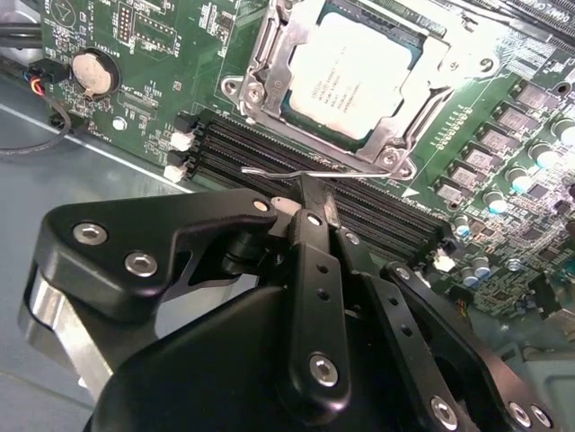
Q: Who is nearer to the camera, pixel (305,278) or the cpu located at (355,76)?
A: pixel (305,278)
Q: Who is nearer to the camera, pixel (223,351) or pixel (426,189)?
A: pixel (223,351)
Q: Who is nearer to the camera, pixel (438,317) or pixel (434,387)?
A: pixel (434,387)
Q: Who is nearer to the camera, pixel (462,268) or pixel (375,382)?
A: pixel (375,382)
